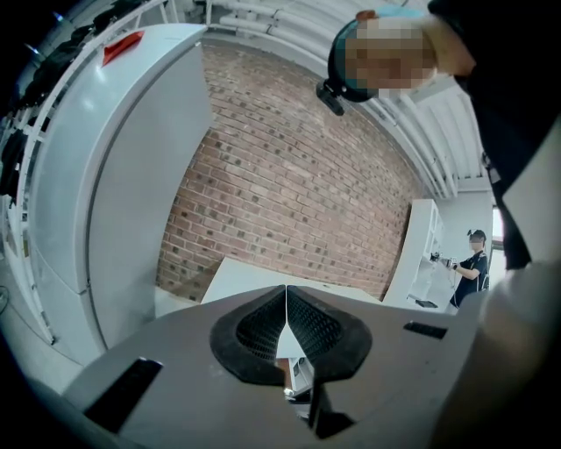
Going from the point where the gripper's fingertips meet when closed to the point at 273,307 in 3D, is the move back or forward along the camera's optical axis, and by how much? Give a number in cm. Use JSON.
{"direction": "back", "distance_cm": 2.3}

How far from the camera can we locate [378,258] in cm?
114.1

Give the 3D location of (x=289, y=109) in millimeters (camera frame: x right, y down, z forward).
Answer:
(51, -831, 794)

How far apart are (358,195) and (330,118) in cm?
68.3

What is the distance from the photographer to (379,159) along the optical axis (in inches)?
42.28

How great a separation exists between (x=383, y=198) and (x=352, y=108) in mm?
945

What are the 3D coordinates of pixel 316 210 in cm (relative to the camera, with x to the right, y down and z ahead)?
(23.1, -8.6, 90.0)

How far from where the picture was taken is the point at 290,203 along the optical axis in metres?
0.846

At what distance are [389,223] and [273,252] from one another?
122.9 cm

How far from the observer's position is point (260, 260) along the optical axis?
0.815 metres

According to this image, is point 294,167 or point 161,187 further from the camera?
point 294,167

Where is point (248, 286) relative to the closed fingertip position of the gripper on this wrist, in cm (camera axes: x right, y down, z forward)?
(-15.6, 22.5, 42.1)

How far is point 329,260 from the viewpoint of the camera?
37.82 inches

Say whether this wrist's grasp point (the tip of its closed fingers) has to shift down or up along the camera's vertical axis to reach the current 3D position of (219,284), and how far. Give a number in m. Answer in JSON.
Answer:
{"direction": "down", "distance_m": 0.186}

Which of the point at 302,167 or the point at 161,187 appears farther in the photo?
the point at 302,167

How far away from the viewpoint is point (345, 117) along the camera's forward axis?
3.066 feet

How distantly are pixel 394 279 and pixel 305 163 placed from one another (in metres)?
1.570

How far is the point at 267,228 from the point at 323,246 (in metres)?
0.438

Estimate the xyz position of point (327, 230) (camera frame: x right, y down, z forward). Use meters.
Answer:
(0.327, 0.058, 0.937)

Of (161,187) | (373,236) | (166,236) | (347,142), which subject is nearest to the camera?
(161,187)

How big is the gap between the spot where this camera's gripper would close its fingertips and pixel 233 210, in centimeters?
71.8

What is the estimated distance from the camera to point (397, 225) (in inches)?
47.79

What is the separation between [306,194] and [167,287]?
3.676ft

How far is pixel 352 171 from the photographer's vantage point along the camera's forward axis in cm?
97.5

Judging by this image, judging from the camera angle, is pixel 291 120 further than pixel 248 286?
Yes

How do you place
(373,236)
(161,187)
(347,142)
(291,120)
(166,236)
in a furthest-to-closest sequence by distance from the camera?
(373,236) → (347,142) → (291,120) → (166,236) → (161,187)

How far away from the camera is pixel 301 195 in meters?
0.864
